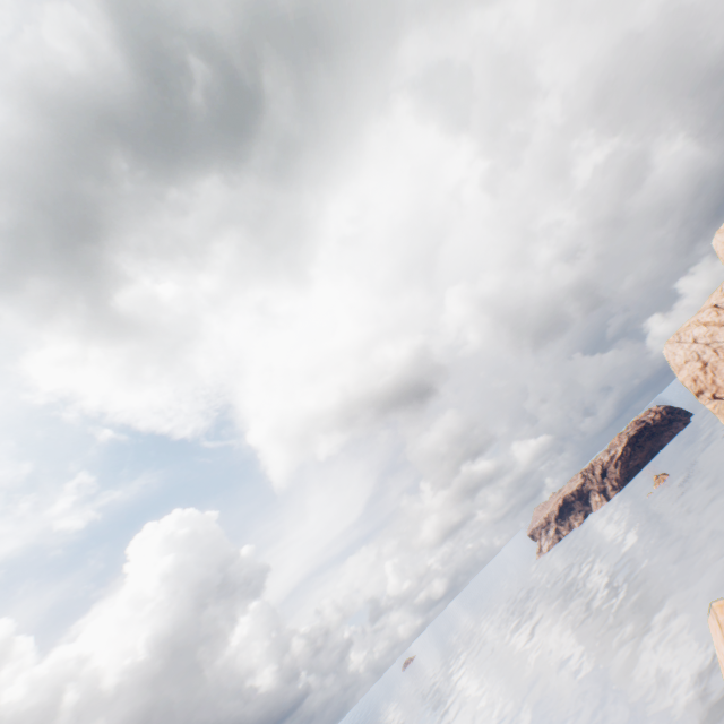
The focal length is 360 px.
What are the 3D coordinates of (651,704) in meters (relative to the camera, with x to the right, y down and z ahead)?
(37.58, 44.49, 47.06)

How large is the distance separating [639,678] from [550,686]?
27190 millimetres

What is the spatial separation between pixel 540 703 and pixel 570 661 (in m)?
10.1

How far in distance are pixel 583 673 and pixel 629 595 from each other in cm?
1980

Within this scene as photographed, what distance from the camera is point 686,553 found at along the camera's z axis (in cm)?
7025

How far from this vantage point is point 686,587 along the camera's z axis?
61.2 meters

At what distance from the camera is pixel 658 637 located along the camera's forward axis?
56625 millimetres

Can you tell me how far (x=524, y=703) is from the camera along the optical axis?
248ft

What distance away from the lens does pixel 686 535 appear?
7619cm

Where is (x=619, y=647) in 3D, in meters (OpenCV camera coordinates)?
(44.99, 49.93, 63.28)

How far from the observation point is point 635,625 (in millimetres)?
64938

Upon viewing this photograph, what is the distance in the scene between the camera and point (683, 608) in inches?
2261

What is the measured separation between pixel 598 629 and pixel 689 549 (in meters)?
24.3

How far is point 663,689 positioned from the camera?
47.3 meters

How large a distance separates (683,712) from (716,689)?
15.3 ft

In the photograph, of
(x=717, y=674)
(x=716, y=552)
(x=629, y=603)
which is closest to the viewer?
(x=717, y=674)

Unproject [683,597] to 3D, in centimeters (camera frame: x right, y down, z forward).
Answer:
(5298, 3883, 5959)

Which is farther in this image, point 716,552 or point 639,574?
point 639,574

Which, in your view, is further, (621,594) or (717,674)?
(621,594)

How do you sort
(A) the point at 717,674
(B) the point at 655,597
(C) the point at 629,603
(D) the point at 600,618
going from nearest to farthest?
(A) the point at 717,674 < (B) the point at 655,597 < (C) the point at 629,603 < (D) the point at 600,618

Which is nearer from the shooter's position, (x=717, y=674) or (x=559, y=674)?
(x=717, y=674)

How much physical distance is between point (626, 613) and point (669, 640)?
1915 cm

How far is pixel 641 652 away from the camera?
5716 centimetres
